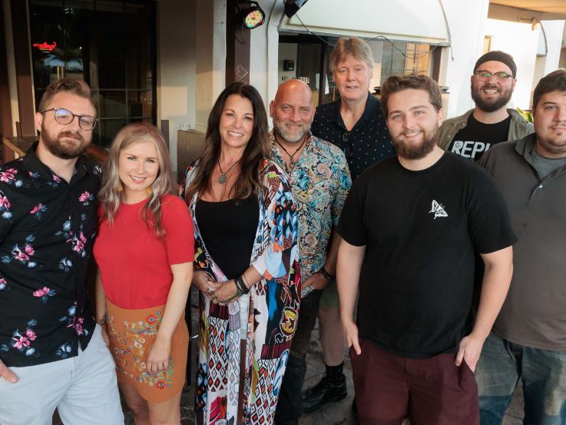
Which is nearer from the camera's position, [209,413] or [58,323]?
[58,323]

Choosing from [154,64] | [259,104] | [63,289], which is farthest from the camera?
[154,64]

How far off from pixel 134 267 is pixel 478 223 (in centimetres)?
139

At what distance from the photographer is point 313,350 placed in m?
3.99

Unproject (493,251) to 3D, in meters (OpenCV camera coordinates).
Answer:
(0.82, 0.15, 1.88)

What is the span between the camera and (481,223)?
1.87 metres

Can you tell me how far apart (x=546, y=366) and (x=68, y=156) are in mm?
2179

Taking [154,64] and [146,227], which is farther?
[154,64]

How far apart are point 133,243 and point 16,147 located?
3.00 meters

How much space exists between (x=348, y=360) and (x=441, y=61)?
20.3ft

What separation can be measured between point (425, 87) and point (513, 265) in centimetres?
86

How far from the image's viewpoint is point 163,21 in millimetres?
6928

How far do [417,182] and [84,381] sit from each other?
5.33ft

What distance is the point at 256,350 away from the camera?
2448mm

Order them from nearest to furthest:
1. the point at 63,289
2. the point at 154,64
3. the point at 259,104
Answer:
the point at 63,289
the point at 259,104
the point at 154,64

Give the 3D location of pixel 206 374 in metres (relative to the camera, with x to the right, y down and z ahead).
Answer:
(-0.39, 0.82, 2.54)

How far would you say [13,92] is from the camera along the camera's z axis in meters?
5.75

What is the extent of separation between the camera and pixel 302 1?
597 cm

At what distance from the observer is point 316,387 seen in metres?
3.30

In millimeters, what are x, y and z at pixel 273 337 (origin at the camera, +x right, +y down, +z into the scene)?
(-44, 612, 2453)

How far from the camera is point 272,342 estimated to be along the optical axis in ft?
8.04

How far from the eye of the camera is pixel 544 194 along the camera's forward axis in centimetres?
203
